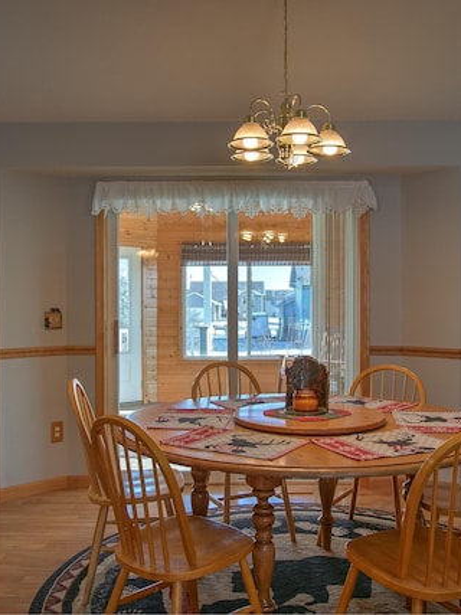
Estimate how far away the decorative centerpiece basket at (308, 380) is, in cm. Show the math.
Opposite edges: (315, 358), (316, 410)
Physical size ≈ 21.2 cm
Size in pixels = sqrt((316 - 315)^2 + (410 - 358)^2) = 52 px
Focal length ≈ 610 px
Distance = focal length * physical size / size in pixels = 610 * 21.2 / 52 = 248.7 cm
